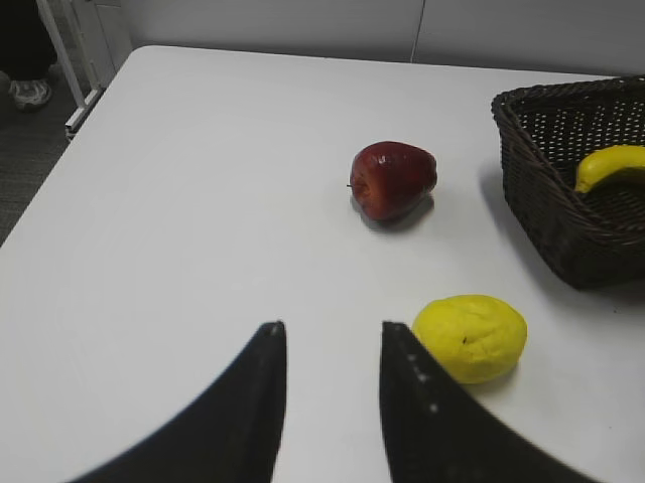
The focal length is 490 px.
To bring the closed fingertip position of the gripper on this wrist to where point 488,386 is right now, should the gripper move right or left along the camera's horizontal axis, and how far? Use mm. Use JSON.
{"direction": "right", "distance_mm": 115}

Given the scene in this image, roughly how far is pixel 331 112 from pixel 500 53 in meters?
0.27

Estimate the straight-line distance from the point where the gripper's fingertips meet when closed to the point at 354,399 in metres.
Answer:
0.25

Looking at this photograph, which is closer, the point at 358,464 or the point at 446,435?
the point at 446,435

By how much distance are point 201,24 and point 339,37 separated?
0.19 meters

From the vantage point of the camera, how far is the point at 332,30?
2.206ft

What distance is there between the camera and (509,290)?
0.41m

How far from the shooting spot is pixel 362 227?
464mm

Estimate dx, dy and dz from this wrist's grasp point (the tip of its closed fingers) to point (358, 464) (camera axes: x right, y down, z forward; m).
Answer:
(0.020, 0.120, 0.203)

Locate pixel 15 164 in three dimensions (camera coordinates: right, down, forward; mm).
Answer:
(-978, -193, 1595)

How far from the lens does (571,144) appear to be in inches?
19.61

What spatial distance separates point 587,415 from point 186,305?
1.001 ft

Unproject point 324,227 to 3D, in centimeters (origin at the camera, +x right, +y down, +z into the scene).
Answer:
(0.1, 0.3, 46.3)

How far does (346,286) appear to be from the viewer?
16.44 inches

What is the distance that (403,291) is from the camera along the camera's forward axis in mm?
413

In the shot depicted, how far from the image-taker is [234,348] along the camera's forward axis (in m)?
0.38

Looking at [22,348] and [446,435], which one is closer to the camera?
[446,435]

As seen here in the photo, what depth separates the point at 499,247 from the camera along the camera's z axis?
44.7 centimetres

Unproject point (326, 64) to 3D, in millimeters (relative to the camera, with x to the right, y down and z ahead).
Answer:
(5, -214, 664)

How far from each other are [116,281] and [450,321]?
0.909 ft

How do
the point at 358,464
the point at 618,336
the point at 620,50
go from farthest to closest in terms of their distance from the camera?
the point at 620,50, the point at 618,336, the point at 358,464

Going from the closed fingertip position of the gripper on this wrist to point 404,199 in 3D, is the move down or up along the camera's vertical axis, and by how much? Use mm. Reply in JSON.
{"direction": "up", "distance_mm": 58}

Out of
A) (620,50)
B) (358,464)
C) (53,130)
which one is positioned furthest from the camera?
(53,130)

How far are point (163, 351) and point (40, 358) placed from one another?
9.3cm

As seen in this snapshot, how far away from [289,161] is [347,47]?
250 mm

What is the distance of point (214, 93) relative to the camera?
616 mm

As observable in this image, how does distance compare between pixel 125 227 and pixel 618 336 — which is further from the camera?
pixel 125 227
